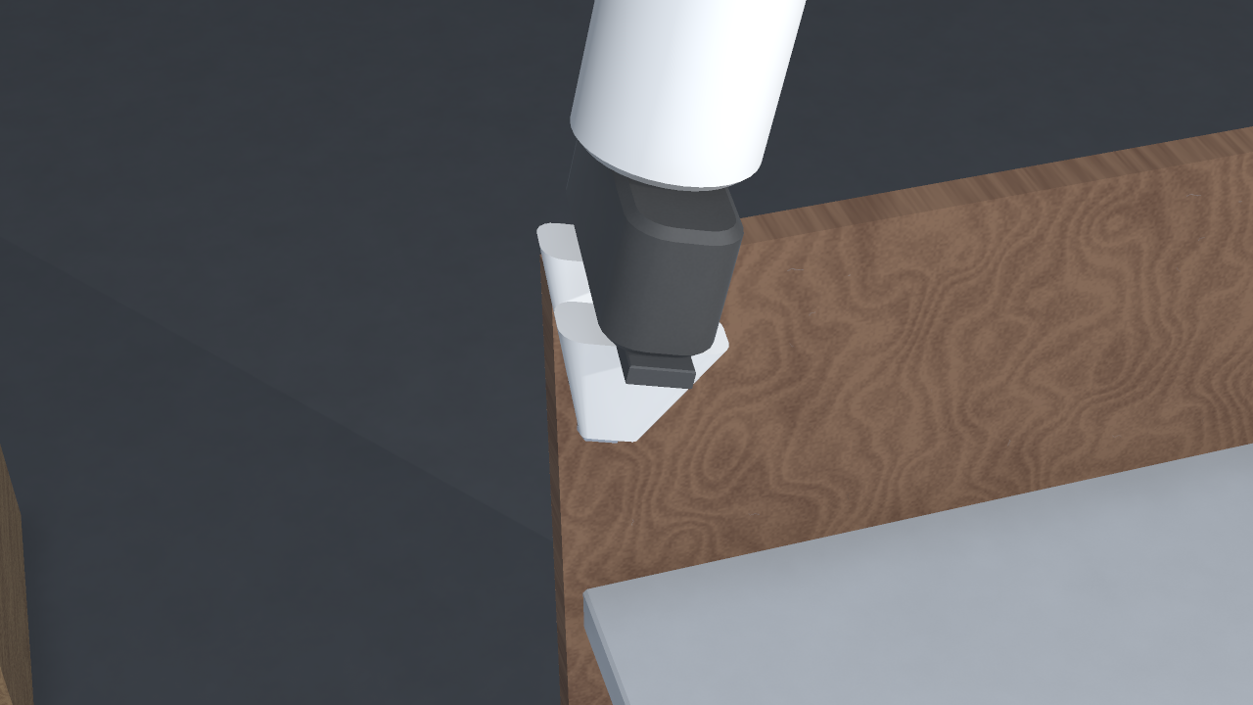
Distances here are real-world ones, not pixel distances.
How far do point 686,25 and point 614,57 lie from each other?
24 mm

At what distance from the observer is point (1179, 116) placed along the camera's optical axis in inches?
108.18

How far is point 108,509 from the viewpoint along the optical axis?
213.7 cm

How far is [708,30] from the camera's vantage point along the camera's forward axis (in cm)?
47.6

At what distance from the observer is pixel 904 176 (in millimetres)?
2634

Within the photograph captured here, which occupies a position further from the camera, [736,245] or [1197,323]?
[1197,323]

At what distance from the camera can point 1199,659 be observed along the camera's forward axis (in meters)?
0.939

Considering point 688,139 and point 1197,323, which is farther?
point 1197,323

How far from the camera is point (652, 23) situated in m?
0.478

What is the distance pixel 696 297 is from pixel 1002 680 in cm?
49.5

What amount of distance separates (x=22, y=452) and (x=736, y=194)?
0.995m

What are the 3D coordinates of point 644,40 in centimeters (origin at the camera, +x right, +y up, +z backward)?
(0.5, 7.9, -48.1)

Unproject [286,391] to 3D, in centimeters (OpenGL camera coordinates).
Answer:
(-40.9, -4.7, -229.3)

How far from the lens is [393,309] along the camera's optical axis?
2413 millimetres

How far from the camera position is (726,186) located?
0.509 m

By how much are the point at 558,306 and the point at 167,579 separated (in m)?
1.616

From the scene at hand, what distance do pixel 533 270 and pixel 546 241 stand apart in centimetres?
191.9

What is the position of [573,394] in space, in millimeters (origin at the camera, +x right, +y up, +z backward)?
(-15, -12, -540)

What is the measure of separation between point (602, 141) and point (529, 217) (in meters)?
2.072

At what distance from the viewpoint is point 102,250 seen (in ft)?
8.258
